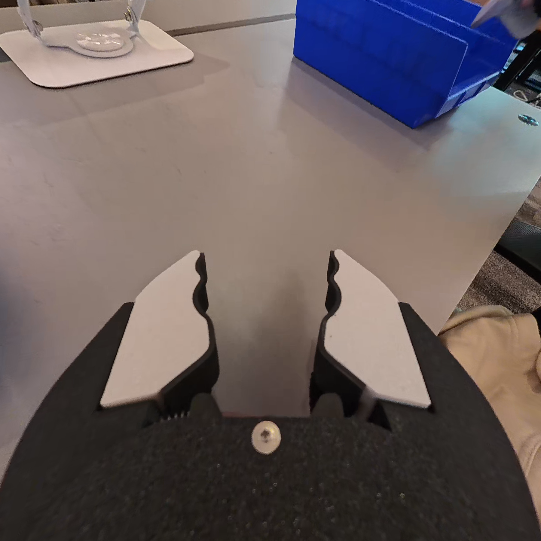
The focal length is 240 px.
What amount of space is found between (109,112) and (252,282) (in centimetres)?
28.0

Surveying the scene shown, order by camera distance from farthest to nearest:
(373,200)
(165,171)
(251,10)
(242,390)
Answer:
(251,10)
(373,200)
(165,171)
(242,390)

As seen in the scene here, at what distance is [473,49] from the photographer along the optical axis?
1.307 feet

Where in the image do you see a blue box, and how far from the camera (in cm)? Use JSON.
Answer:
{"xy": [387, 52], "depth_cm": 32.8}

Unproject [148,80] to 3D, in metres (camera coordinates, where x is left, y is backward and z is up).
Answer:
(0.169, -0.334, 0.263)

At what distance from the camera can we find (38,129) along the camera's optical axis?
0.257 meters

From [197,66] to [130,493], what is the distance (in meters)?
0.494

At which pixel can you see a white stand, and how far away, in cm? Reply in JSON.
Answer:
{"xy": [93, 52], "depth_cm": 33.5}

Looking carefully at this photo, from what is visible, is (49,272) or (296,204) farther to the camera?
(296,204)

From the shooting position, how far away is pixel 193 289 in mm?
95

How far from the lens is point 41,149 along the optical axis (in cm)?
24.3

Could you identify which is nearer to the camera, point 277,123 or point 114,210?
point 114,210

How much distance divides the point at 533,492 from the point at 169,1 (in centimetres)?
89.1

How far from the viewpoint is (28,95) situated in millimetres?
283

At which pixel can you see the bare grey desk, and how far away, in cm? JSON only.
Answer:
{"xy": [231, 168], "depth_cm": 26.7}

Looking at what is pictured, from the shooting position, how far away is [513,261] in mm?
328

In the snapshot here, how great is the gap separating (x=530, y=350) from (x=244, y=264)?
342 mm

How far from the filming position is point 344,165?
0.297m

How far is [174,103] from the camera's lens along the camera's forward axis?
1.035ft

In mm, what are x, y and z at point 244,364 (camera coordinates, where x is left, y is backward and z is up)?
(18, -168, -65)
